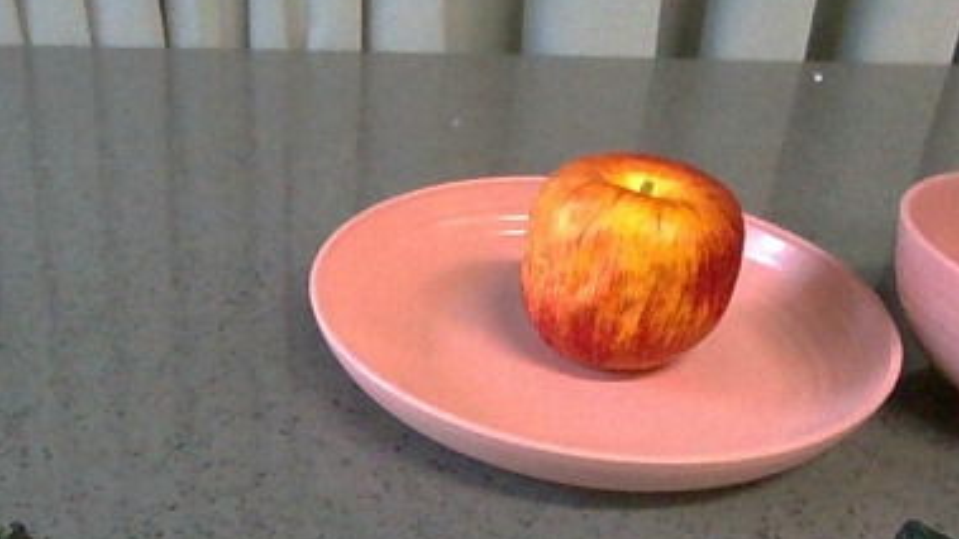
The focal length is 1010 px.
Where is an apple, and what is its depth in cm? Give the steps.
Pixel: (633, 264)
Endpoints: (612, 371), (650, 157)
Size in pixels = √((650 - 612)² + (371 - 157)²) = 217 px
Actual size ≈ 7.0 cm
Depth = focal length · actual size / size in pixels = 1010 · 7.0 / 217 = 32.6 cm
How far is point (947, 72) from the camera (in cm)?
70.0
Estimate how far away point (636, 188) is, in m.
0.316
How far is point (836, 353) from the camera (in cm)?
32.9
